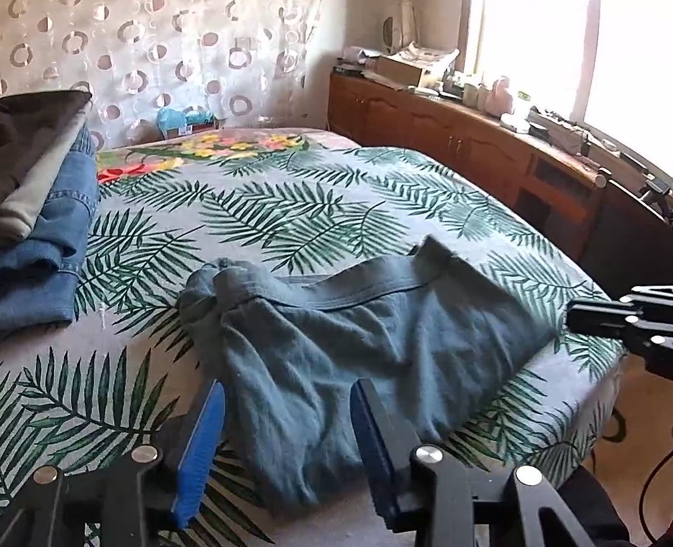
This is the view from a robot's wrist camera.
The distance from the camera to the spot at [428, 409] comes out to 17.0 cm.
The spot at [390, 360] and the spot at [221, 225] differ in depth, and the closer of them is the spot at [390, 360].
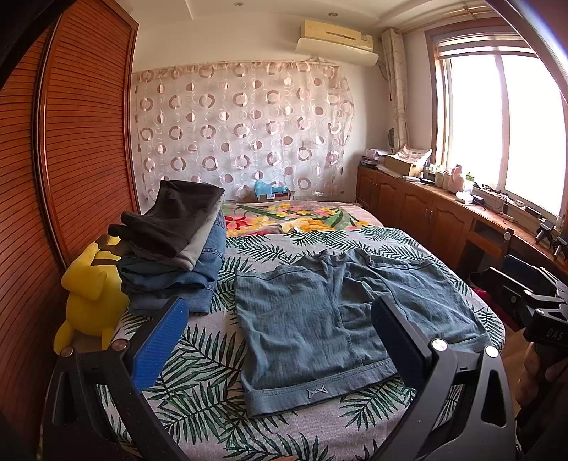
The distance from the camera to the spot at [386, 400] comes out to 17.3 cm.
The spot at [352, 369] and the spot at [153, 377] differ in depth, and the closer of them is the spot at [153, 377].
